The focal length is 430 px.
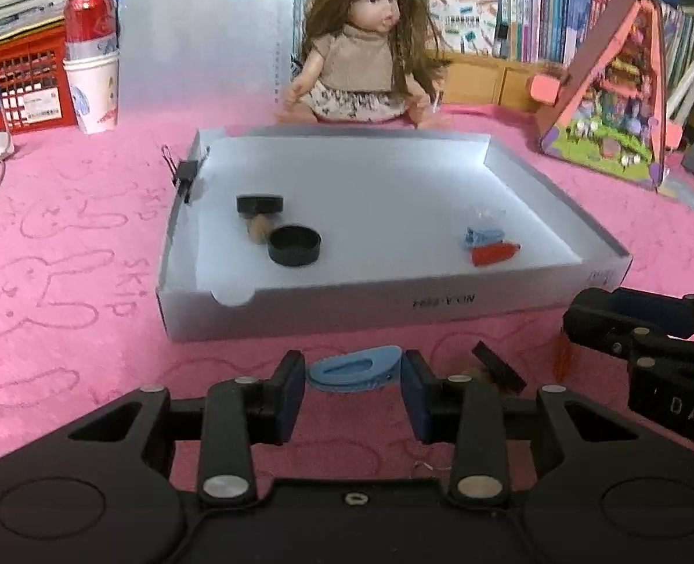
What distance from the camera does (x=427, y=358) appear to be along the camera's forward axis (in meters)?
0.223

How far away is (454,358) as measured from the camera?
0.225 m

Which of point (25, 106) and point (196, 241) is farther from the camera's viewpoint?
point (25, 106)

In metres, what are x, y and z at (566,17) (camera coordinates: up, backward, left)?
(0.461, -0.587, -0.388)

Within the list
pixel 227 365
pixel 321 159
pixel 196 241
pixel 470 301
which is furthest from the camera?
pixel 321 159

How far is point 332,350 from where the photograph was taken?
22.3 cm

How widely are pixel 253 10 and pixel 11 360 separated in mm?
468

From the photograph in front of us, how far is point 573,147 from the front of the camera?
0.485 meters

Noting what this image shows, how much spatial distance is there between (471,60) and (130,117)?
19.45 inches

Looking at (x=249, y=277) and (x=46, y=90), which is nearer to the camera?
(x=249, y=277)

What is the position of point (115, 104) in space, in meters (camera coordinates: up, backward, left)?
(0.222, -0.462, 0.297)

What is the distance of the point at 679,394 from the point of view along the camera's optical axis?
0.354ft

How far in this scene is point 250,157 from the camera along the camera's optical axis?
0.381 m

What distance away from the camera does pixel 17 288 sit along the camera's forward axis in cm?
22.8

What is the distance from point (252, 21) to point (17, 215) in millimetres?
355

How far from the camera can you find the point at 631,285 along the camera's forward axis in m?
0.292

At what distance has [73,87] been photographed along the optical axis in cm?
41.7

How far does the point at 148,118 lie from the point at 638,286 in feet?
1.824

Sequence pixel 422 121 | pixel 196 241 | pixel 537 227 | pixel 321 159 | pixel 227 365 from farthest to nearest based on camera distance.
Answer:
pixel 422 121 → pixel 321 159 → pixel 537 227 → pixel 196 241 → pixel 227 365

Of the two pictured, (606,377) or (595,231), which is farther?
(595,231)

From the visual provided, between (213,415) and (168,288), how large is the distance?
141 mm

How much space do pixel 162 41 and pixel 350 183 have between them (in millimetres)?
326

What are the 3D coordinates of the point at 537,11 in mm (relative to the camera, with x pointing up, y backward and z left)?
(440, -561, -313)
